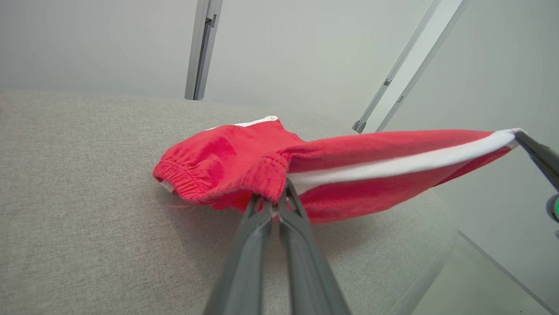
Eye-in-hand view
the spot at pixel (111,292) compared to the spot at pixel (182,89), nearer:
spot at pixel (111,292)
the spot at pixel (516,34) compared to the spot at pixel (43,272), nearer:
spot at pixel (43,272)
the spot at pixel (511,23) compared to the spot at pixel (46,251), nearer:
spot at pixel (46,251)
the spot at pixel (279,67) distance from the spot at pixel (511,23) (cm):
82.4
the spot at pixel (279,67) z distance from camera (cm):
84.8
